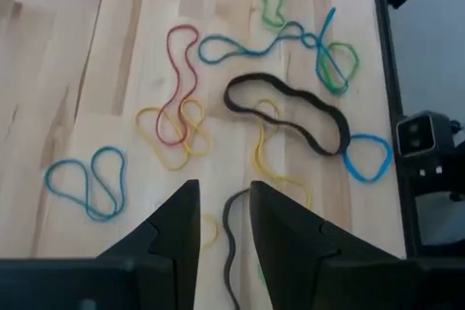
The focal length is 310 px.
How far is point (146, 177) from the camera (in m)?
0.303
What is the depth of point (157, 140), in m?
0.316
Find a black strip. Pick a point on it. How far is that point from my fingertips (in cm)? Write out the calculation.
Where the fingertips would meet: at (227, 194), depth ≈ 11.0 cm
Black strip: at (254, 77), depth ≈ 35.6 cm
Ahead = object depth − fingertip depth = 35.6 − 11.0 = 24.6 cm
Right of the fingertips ≈ 5.4 cm
Down from the fingertips ≈ -9.0 cm
Distance = √(ahead² + right² + down²) = √(24.6² + 5.4² + (-9.0)²) = 26.7 cm
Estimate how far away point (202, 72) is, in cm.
34.9
